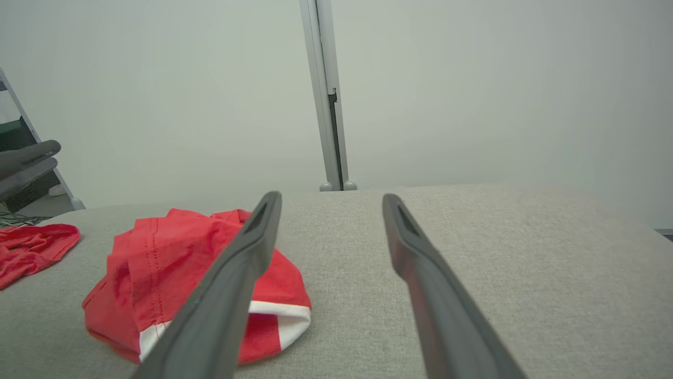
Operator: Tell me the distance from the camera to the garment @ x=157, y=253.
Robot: approximately 7.8 inches
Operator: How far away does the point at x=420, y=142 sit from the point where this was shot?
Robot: approximately 26.6 inches
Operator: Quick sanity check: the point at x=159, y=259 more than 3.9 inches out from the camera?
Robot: yes
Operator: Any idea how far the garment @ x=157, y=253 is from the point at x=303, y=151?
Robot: approximately 21.8 inches
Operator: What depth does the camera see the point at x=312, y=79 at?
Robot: approximately 25.4 inches
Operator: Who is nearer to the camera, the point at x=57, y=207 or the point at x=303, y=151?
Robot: the point at x=303, y=151
